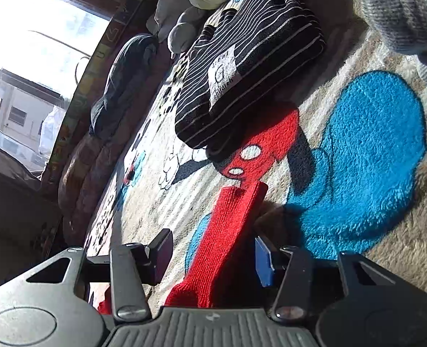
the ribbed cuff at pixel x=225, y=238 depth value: 137 millimeters
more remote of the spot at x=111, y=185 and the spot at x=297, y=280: the spot at x=111, y=185
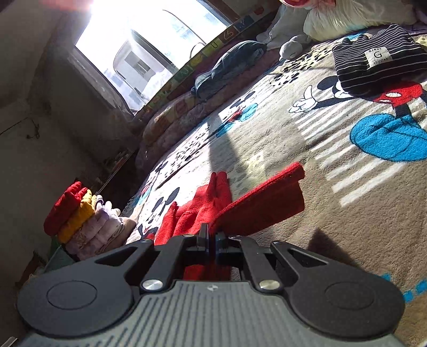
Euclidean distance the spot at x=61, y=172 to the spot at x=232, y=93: 1945 millimeters
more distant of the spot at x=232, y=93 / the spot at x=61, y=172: the spot at x=61, y=172
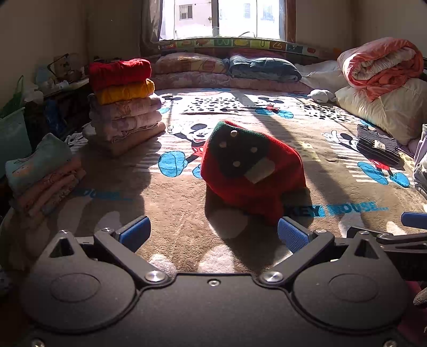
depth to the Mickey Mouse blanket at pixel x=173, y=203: 395 millimeters
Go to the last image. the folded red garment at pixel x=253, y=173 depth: 364 millimeters
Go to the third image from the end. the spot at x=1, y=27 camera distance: 1209 millimeters
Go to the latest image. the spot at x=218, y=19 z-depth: 1538 millimeters
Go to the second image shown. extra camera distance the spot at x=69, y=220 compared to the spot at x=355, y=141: 332 millimeters
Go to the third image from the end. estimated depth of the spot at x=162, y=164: 459 millimeters
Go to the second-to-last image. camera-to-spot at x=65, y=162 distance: 1855 millimeters
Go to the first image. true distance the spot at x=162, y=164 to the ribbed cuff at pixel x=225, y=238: 339 millimeters
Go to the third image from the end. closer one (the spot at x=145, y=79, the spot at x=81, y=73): the spot at x=145, y=79
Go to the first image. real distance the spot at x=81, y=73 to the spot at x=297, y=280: 1768 millimeters
